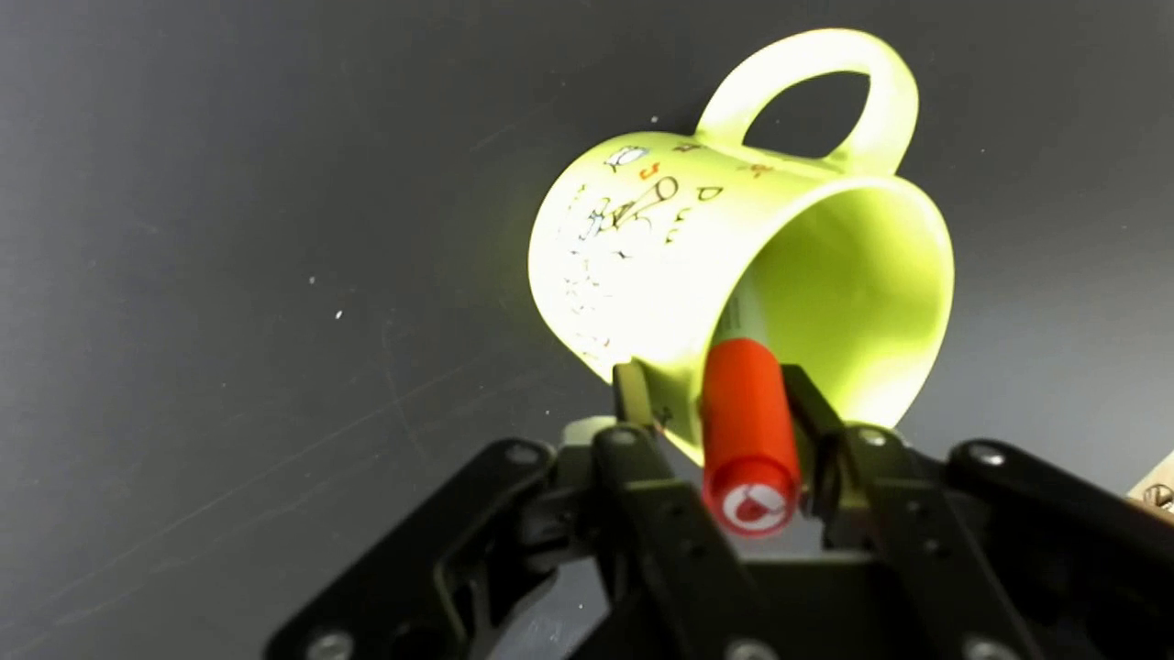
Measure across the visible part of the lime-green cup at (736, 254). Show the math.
True span ≈ 12.4 cm
Endpoints: (534, 300), (938, 209)
Apparent span = √((938 - 534)² + (300 - 209)²) = 414 px
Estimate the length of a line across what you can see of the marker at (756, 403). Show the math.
True span ≈ 1.9 cm
Endpoints: (700, 405), (787, 403)
Apparent span = √((787 - 700)² + (405 - 403)²) = 87 px
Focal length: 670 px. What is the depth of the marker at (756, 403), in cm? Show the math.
Distance = focal length × true span / apparent span = 670 × 1.9 / 87 = 14.6 cm
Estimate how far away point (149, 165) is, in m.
0.17
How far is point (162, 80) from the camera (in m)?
0.17
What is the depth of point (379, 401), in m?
0.22
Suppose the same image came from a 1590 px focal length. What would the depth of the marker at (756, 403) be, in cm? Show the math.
Distance = focal length × true span / apparent span = 1590 × 1.9 / 87 = 34.7 cm
